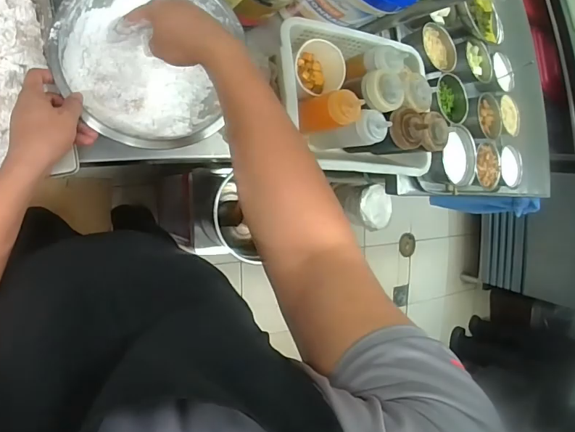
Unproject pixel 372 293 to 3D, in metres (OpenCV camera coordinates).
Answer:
(0.075, 0.062, 0.374)

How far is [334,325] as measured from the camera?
356mm

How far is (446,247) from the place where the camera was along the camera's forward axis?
7.438 ft

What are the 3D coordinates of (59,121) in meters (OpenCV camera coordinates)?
(-0.234, -0.106, 0.422)

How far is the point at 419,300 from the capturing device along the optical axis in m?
2.184

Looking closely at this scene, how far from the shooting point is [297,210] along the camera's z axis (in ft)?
1.415

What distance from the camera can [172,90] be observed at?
24.32 inches

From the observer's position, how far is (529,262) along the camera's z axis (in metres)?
1.883

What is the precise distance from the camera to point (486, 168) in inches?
36.36

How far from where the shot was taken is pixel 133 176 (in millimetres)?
1385

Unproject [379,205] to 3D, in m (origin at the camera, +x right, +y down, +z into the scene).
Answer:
(0.361, -0.043, 1.709)

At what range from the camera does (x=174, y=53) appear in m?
0.441
